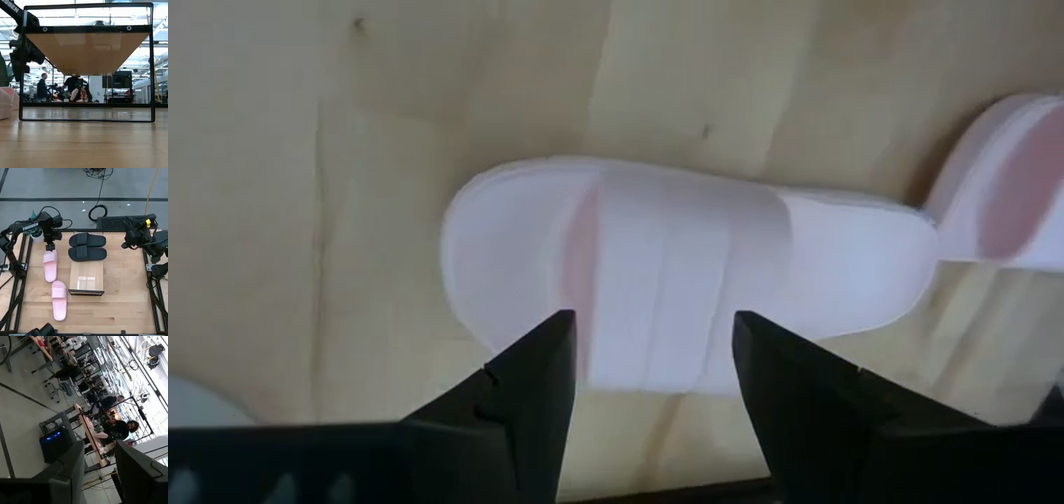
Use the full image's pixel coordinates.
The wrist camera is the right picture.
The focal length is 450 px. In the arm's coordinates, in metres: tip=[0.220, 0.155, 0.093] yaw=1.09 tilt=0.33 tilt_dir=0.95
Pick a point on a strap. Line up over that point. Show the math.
Strap: at (664, 303)
Spot straight below the gripper: (601, 259)
Gap right in the picture ≈ 0.022 m
Gap up in the picture ≈ -0.018 m
Picture right, in the arm's axes = (cos(yaw), sin(yaw)) = (cos(1.09), sin(1.09)) = (0.462, 0.887)
Picture up, in the arm's axes = (-sin(yaw), cos(yaw)) = (-0.887, 0.462)
Move = gap right * picture right + gap up * picture up = 0.022 * (0.462, 0.887) + (-0.018) * (-0.887, 0.462) = (0.026, 0.011) m
Goal = tip + move = (0.220, 0.155) + (0.026, 0.011) = (0.246, 0.166) m
Length of the move = sqrt(0.026^2 + 0.011^2) = 0.028 m
Lined up already (within 0.02 m)? 0.028 >= 0.02, so no
